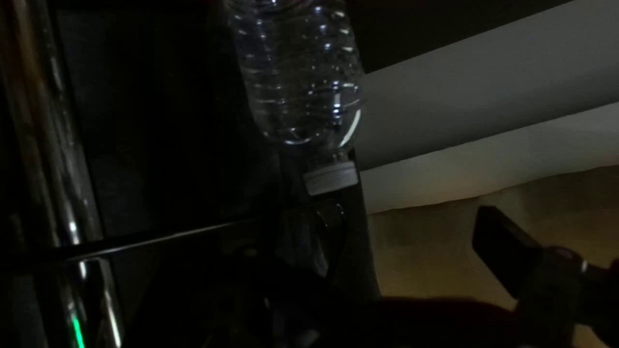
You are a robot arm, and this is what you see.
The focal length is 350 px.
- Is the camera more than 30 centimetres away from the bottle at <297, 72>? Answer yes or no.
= No.
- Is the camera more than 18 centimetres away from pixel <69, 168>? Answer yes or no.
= No.
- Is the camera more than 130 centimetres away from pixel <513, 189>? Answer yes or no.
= No.
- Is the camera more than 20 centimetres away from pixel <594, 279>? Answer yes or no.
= No.
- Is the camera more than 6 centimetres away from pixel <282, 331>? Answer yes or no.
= Yes.
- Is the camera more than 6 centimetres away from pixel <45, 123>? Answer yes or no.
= Yes.
